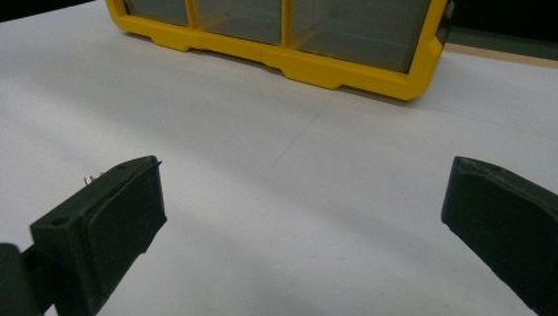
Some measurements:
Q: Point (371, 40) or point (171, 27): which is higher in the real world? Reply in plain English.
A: The one that's higher is point (371, 40).
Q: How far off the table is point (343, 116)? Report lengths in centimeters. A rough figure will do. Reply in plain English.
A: Point (343, 116) is 0 centimeters above the table.
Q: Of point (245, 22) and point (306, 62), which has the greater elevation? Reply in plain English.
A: The one that's higher is point (245, 22).
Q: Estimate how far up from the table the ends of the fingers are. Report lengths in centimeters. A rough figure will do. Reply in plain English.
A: The tool tip's height over the table is 5 centimeters.
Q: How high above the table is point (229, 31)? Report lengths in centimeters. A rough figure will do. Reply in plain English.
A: Relative to the table, the height of point (229, 31) is 3 centimeters.
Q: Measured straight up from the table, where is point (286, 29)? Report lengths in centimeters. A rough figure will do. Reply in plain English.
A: Measured up from the table, point (286, 29) is at 4 centimeters.
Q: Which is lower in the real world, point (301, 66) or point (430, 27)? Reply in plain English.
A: Of point (301, 66) and point (430, 27), point (301, 66) is lower.
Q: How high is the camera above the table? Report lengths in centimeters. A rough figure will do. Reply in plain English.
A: The lens's height over the table is 13 centimeters.
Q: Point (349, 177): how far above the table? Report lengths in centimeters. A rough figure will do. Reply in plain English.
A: Relative to the table, the height of point (349, 177) is 0 centimeters.
